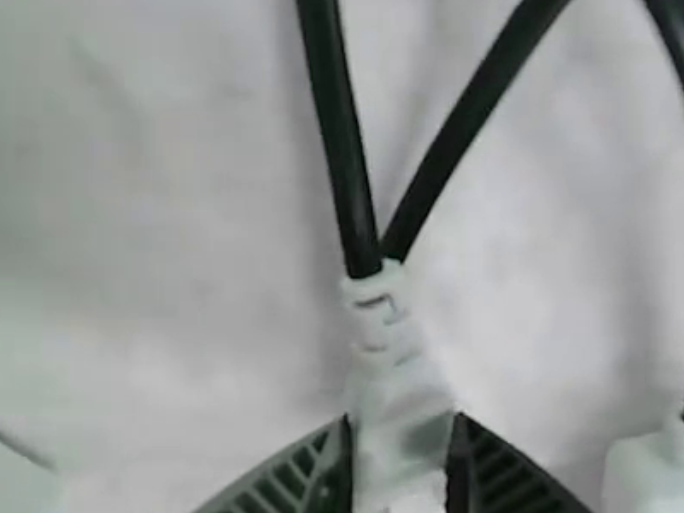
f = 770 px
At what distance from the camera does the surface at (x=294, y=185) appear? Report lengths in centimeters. Maybe 12.5 cm.
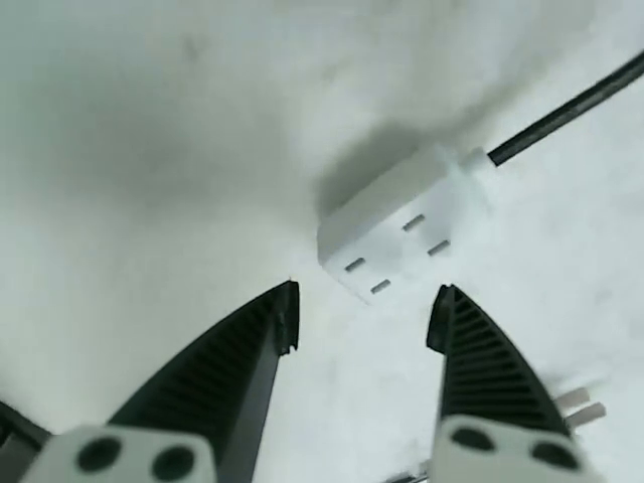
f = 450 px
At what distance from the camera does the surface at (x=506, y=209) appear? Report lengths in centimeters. Maybe 14.3 cm.
